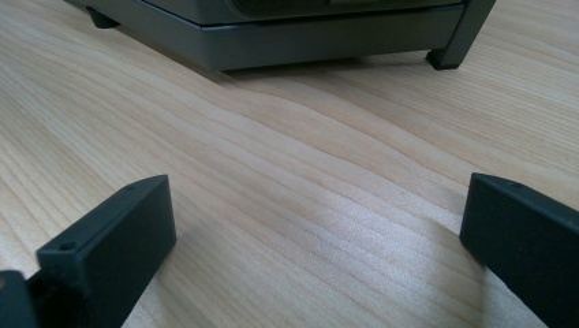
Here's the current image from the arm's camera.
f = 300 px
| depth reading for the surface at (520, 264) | 7.1 cm |
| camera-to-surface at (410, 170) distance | 12.3 cm |
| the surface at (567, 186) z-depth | 11.8 cm |
